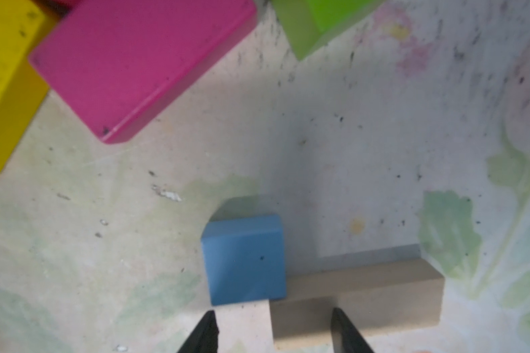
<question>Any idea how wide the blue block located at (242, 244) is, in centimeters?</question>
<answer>2.9 cm</answer>
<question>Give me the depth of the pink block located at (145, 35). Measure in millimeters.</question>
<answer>62 mm</answer>
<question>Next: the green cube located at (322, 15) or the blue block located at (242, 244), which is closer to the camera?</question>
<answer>the green cube</answer>
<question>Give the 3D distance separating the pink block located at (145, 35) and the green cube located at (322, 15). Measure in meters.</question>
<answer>0.047 m</answer>
